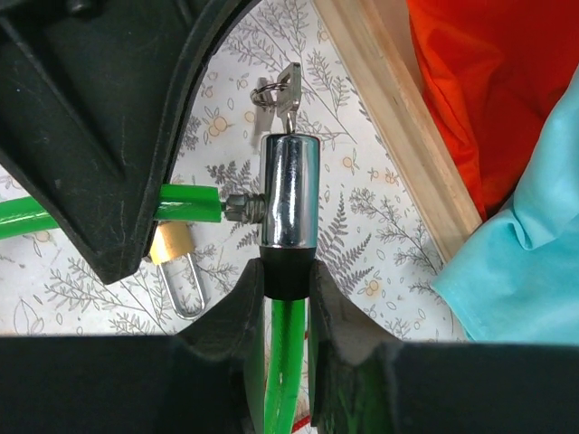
[INFO] distance camera to the surface at (554, 342): 29 cm
[INFO] the surface at (405, 325) observed depth: 34 cm
[INFO] the surface at (195, 262) z-depth: 29 cm
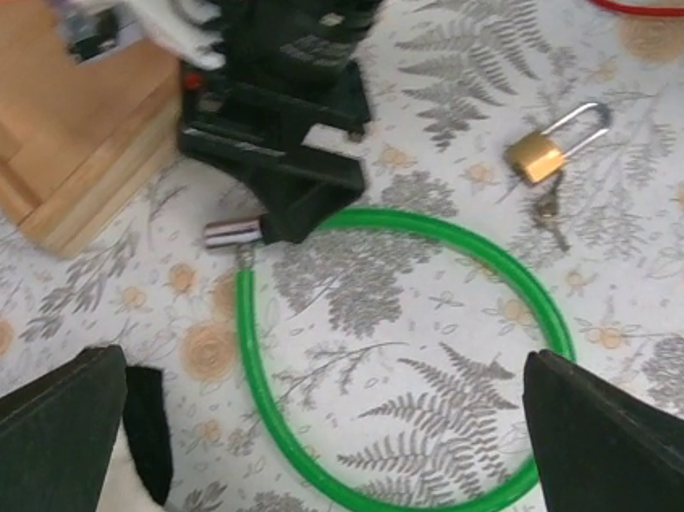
[INFO] distance camera to the surface at (550, 123): 46 cm
[INFO] the surface at (641, 241) observed depth: 44 cm
[INFO] the surface at (540, 307) z-depth: 43 cm
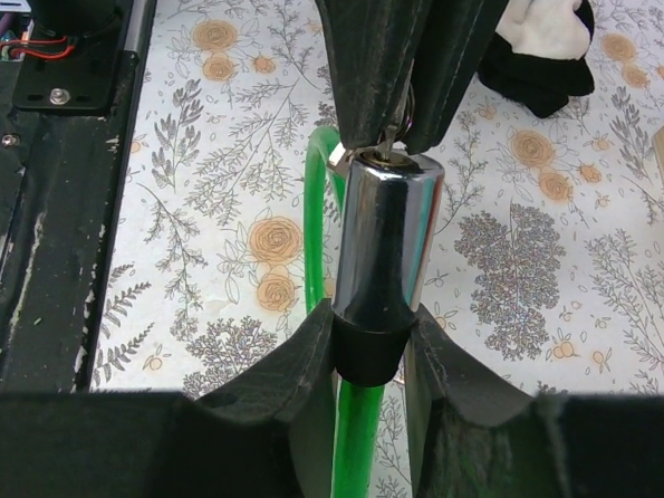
[INFO] distance camera to the surface at (205, 298): 34 cm
[INFO] the surface at (368, 256) observed depth: 11 cm
[INFO] the surface at (257, 69) z-depth: 43 cm
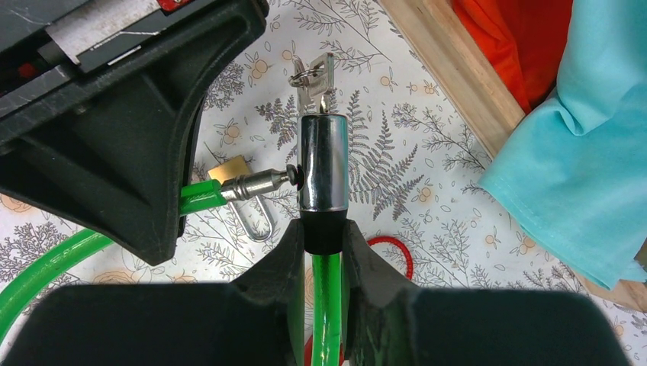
[INFO] distance camera to the surface at (221, 15): 8 cm
[INFO] the surface at (598, 328) observed depth: 3 cm
[INFO] the surface at (58, 59) z-depth: 9 cm
